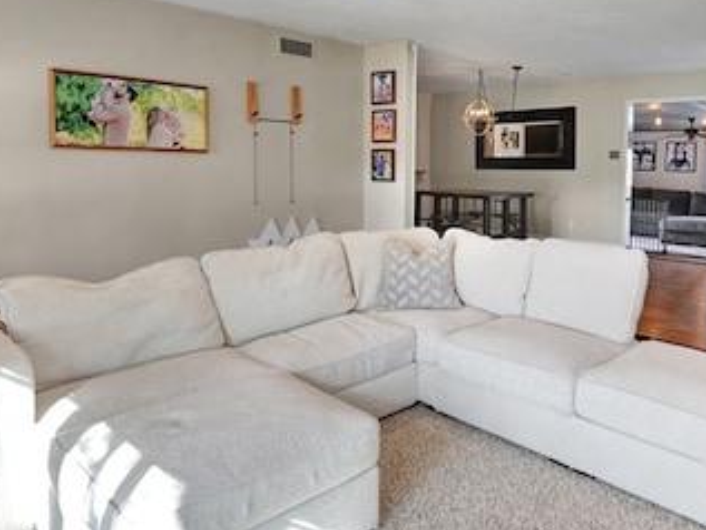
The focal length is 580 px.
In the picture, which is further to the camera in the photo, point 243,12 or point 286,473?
point 243,12

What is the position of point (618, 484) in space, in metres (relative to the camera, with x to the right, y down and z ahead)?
(1.09, 0.89, 2.30)

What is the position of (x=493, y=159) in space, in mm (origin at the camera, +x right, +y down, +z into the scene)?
(2249, -1679, 8751)

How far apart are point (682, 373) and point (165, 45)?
409 cm

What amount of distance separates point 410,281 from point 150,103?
2409mm

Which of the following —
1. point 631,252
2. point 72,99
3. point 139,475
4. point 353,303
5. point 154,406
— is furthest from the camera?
point 72,99

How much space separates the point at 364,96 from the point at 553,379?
3.84 m

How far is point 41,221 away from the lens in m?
4.25

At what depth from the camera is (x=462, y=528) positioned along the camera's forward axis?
87.7 inches

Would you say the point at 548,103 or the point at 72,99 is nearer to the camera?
the point at 72,99

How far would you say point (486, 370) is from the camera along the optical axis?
9.10 feet

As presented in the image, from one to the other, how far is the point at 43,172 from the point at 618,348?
3.71 metres

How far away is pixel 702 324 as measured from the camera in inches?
153

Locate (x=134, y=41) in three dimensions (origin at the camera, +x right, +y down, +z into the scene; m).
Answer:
(-1.48, -1.61, 4.37)

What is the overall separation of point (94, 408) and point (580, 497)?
1.85m

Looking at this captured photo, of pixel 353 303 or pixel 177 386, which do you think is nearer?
pixel 177 386

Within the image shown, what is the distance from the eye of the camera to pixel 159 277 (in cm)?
301

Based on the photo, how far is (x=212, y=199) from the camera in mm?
4904

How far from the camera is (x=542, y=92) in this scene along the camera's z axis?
310 inches

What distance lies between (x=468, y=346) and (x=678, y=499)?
1131 mm

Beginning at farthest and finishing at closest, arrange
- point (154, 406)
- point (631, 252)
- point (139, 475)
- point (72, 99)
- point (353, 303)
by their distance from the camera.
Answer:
point (72, 99), point (353, 303), point (631, 252), point (154, 406), point (139, 475)

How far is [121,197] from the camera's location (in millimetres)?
4517

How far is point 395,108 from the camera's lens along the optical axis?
5293 millimetres
